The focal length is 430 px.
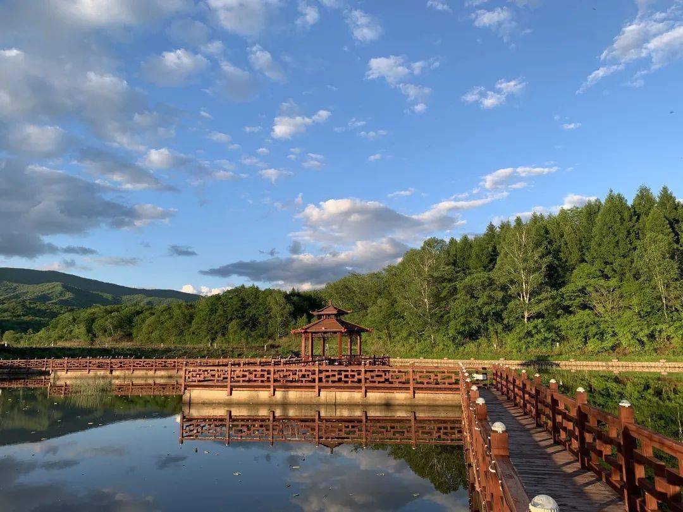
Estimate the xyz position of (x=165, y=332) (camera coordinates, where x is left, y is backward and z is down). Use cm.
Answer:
(2372, -5838, 1026)

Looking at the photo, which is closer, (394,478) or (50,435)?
(394,478)

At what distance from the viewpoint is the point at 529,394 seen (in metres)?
10.9

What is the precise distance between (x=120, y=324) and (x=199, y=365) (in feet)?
138

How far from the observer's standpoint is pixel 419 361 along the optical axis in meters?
34.8

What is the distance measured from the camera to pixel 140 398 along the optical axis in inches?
941

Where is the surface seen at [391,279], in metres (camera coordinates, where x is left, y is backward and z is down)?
(-6.46, -55.72, 3.05)

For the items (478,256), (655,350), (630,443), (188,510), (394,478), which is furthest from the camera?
(478,256)

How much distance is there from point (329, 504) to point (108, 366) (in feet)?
93.2

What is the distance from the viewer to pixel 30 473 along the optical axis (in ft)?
36.2

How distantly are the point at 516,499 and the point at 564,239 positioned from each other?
47984mm

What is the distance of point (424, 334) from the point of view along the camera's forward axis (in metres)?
40.8

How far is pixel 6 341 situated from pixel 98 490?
160ft

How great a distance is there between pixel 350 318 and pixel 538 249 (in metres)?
26.4

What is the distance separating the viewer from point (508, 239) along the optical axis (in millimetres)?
42562

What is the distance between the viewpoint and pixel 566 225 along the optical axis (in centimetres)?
4781

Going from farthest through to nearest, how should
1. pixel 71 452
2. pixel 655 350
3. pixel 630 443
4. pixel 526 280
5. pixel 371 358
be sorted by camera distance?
pixel 526 280, pixel 655 350, pixel 371 358, pixel 71 452, pixel 630 443

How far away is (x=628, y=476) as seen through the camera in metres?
4.88

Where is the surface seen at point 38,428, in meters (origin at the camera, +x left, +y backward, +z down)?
(11.45, -16.41, 6.52)

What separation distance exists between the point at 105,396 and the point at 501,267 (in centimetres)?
3420

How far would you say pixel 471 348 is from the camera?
1442 inches

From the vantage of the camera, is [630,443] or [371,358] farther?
[371,358]
